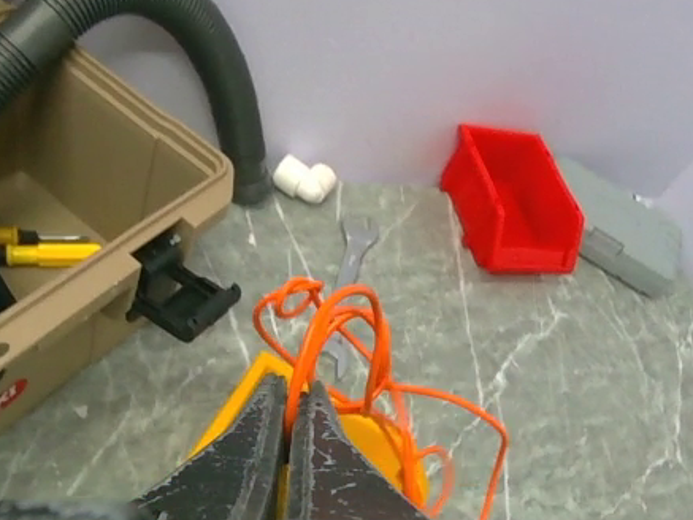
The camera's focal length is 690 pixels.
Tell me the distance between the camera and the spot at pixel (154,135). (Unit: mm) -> 523
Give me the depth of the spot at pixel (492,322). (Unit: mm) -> 756
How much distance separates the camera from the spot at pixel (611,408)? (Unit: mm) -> 738
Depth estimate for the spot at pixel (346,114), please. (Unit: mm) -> 757
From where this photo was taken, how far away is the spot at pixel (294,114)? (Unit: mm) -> 736
